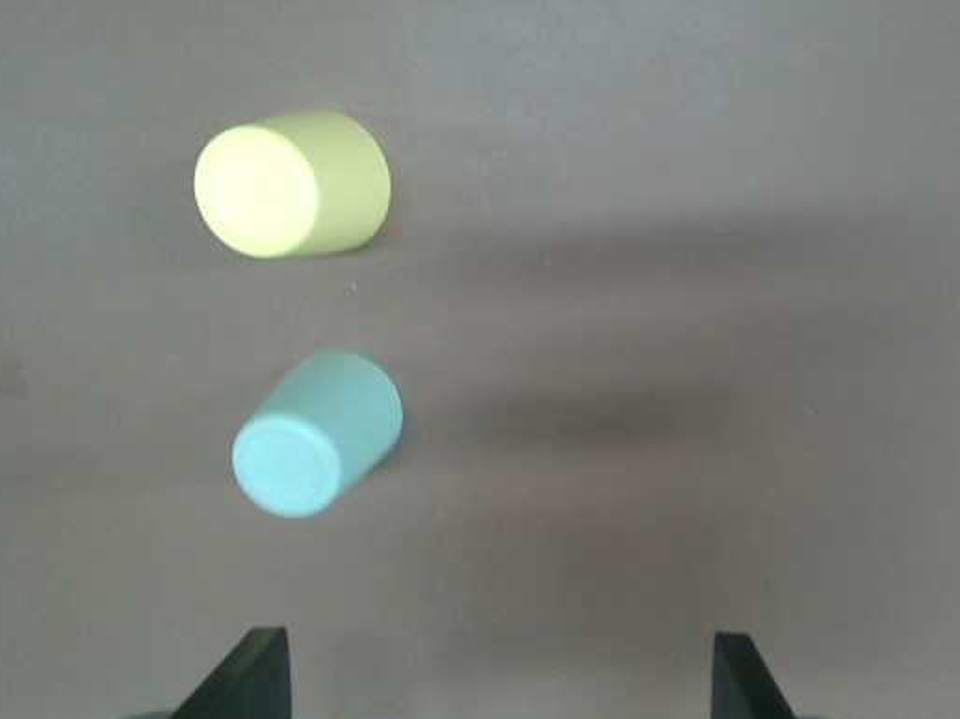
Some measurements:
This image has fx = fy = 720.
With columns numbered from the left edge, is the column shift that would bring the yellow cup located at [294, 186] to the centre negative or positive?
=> Positive.
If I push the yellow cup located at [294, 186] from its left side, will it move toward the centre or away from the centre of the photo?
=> Toward the centre.
